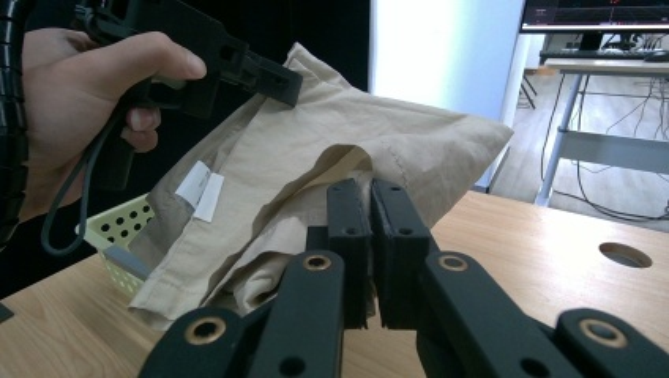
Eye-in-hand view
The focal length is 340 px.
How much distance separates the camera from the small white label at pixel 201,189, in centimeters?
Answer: 21.5 cm.
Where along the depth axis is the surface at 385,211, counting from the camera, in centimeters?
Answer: 8.9 cm.
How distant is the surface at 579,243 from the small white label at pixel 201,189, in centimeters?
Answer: 45.6 cm.
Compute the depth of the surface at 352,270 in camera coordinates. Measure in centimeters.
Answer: 8.0 cm.
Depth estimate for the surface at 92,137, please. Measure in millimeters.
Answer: 169 mm.
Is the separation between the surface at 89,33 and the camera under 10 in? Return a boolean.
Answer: True
